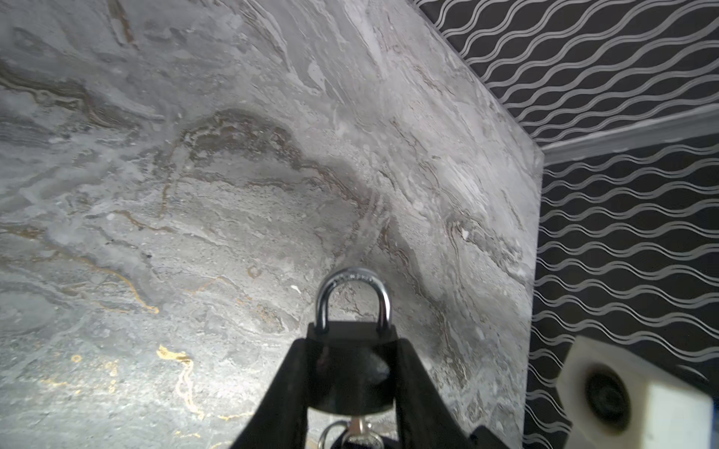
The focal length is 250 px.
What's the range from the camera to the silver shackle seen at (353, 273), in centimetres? 8.5
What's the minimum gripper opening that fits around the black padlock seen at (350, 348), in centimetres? 3.0
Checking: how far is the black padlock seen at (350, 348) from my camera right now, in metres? 0.081
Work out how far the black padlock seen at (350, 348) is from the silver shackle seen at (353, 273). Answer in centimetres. 2.2
